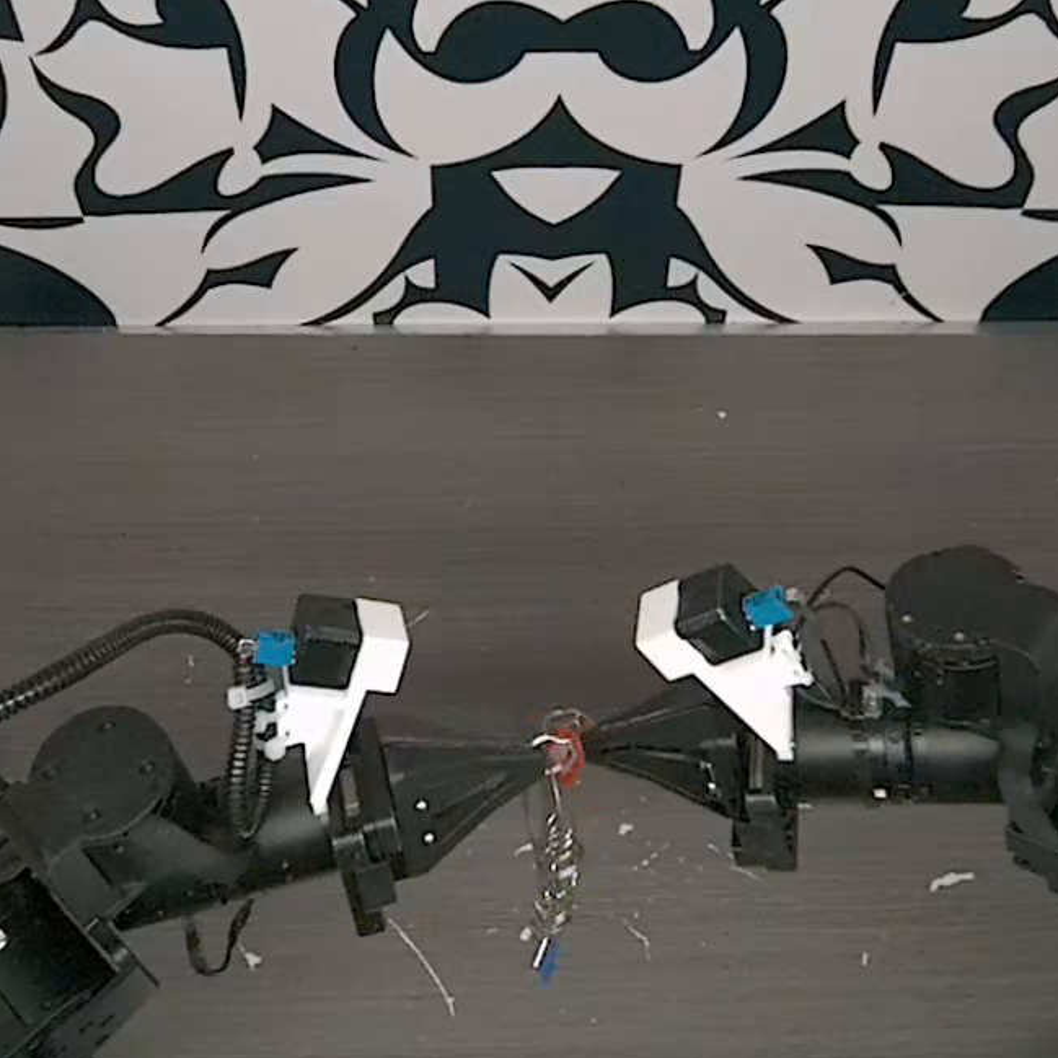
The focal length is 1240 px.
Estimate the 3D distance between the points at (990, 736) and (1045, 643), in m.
0.074
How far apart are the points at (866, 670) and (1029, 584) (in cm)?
8.4
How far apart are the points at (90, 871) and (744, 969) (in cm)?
51.7
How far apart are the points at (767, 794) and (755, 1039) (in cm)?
37.6
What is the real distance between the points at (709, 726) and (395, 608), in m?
0.152
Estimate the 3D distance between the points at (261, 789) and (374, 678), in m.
0.081
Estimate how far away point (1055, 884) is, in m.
0.497
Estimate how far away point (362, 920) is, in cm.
54.2
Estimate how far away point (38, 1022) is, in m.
0.497
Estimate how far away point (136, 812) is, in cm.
47.7
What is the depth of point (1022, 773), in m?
0.498
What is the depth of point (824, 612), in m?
0.548
